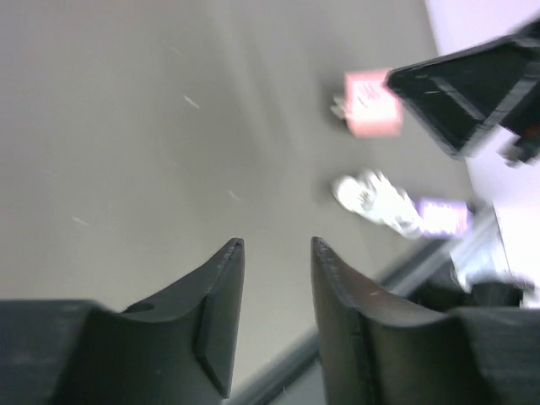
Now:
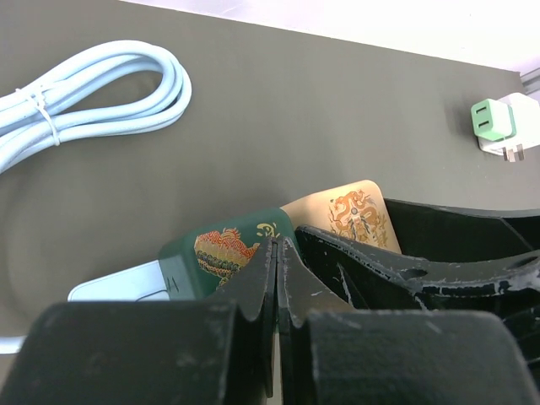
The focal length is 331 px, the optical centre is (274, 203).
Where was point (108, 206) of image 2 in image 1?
out of view
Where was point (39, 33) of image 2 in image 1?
out of view
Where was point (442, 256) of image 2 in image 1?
out of view
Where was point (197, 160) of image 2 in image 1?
out of view
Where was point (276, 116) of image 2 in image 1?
out of view
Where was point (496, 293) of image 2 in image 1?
moved
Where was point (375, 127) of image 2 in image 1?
out of view
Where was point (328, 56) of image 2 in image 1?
out of view
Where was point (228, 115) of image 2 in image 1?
out of view
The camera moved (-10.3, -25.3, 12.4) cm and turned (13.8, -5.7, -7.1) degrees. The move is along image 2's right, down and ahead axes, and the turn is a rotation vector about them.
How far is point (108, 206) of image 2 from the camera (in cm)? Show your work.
Same point in image 1: out of view, so can't triangulate
Depth by eye ≈ 20.3 cm
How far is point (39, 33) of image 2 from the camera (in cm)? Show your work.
Same point in image 1: out of view, so can't triangulate
Depth by eye ≈ 20.3 cm
